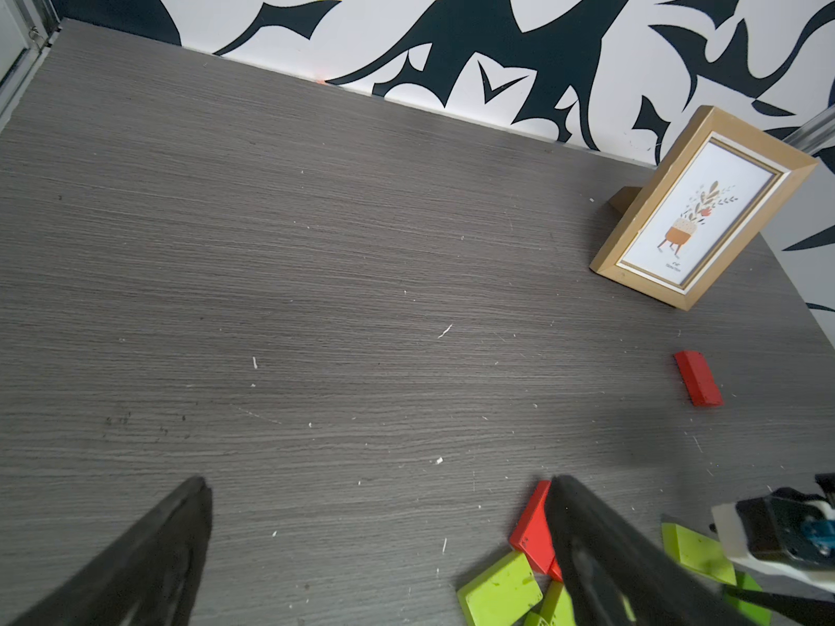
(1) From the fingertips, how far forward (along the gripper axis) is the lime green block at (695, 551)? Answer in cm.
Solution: Something like 12.1 cm.
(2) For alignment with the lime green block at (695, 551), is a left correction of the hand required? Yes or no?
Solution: No.
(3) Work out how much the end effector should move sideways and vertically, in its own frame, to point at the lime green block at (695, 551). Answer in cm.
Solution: You'd move 28.8 cm right and 24.1 cm down.
